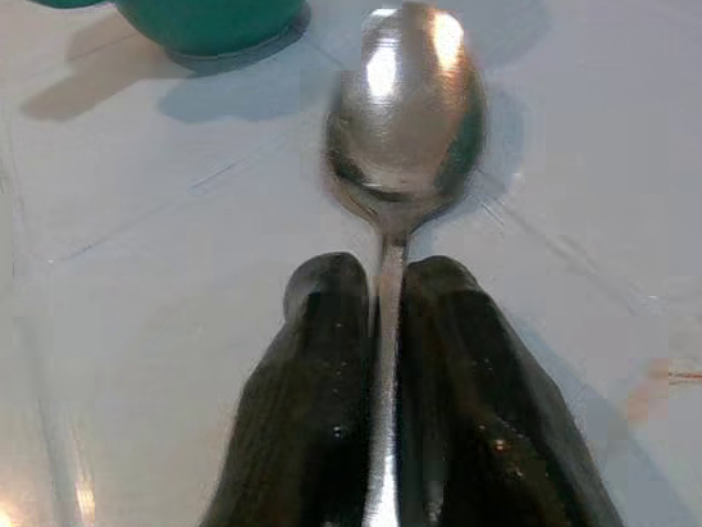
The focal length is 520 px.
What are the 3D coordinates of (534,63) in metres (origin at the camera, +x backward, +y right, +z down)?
(-0.165, 0.058, -0.064)

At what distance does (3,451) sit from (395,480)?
77mm

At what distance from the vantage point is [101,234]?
13.5 cm

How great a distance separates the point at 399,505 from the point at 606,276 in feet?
0.220

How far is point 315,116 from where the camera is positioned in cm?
15.7

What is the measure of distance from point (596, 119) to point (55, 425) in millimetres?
150

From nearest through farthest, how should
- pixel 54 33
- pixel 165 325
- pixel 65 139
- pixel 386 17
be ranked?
pixel 165 325 → pixel 386 17 → pixel 65 139 → pixel 54 33

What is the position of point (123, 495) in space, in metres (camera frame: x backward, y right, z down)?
(-0.092, -0.040, 0.041)

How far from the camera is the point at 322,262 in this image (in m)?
0.106

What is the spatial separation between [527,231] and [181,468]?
3.45 inches

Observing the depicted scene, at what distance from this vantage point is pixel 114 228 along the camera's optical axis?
0.135 m

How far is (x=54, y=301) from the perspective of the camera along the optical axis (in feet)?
0.399

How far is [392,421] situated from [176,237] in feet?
0.250

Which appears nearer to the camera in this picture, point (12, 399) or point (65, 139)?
point (12, 399)

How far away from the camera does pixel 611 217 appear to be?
0.397ft

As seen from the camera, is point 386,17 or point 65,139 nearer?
point 386,17

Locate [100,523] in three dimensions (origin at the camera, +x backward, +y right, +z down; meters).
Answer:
(-0.090, -0.043, 0.045)

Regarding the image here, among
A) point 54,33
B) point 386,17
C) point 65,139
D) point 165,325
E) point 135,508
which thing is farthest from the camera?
point 54,33

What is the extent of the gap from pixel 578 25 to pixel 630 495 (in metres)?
0.156

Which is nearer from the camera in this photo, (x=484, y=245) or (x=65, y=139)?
(x=484, y=245)

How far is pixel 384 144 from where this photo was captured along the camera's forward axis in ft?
0.423

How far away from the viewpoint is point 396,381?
0.090 metres

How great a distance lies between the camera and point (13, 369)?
111mm
